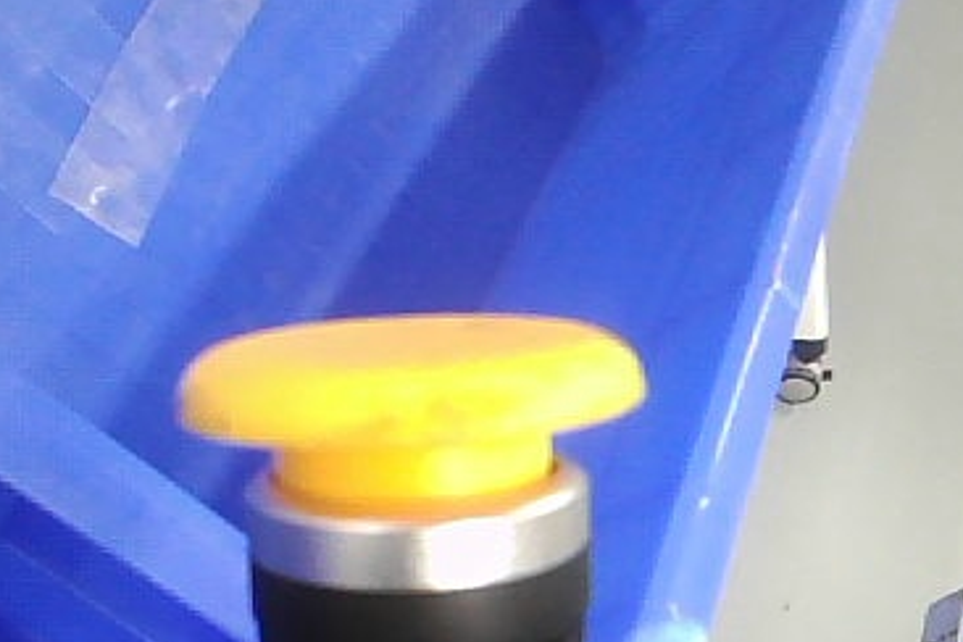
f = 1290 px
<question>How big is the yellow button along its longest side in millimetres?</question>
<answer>Approx. 35 mm</answer>
